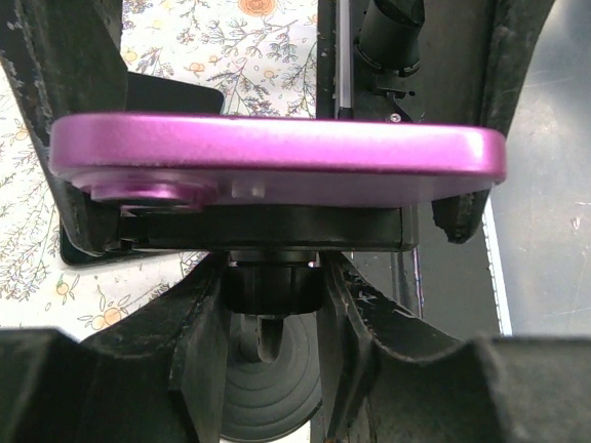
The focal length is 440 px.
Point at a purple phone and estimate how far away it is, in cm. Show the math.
Position in the image: (149, 161)
Edge pixels: (50, 157), (505, 174)
Size in pixels = √((505 − 50)² + (174 − 157)²) = 455 px
True size ≈ 6.5 cm
Depth = focal length × true size ÷ size in pixels = 440 × 6.5 ÷ 455 = 6.3 cm
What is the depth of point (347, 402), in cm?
7.0
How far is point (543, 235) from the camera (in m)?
0.364
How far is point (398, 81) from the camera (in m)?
0.412
